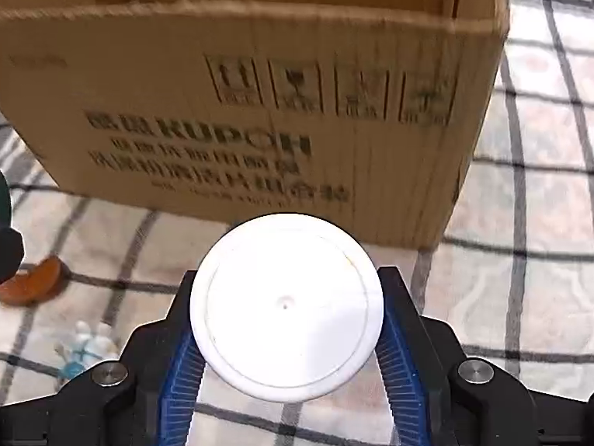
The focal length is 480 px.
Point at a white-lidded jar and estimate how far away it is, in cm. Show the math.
Pixel: (288, 316)
Opposite edges: (189, 308), (384, 308)
Span in the image = 384 - 189 = 195 px
Physical span: about 3.9 cm
Distance = focal length * physical span / span in the image = 480 * 3.9 / 195 = 9.6 cm
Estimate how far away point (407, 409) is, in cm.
7.8
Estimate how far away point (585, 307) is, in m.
0.210
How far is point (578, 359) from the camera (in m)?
0.194
